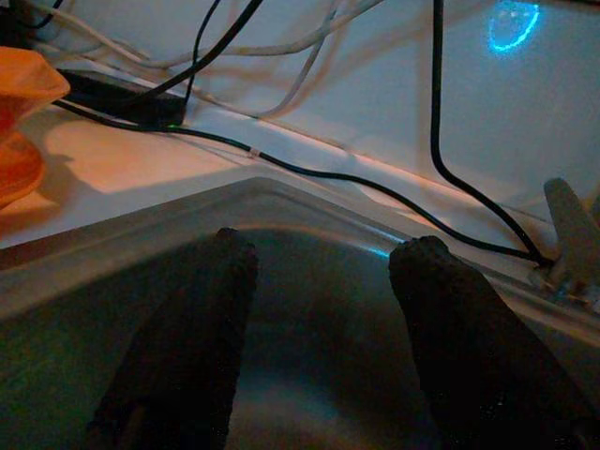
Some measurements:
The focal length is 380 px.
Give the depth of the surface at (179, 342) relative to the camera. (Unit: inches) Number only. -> 2.5
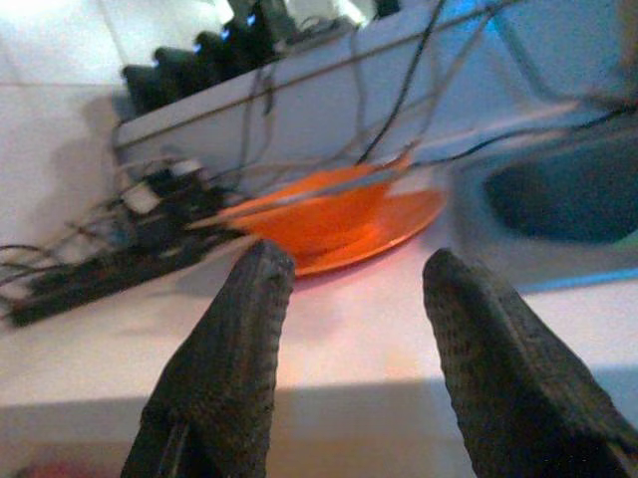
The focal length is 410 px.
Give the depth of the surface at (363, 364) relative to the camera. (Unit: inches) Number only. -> 8.5
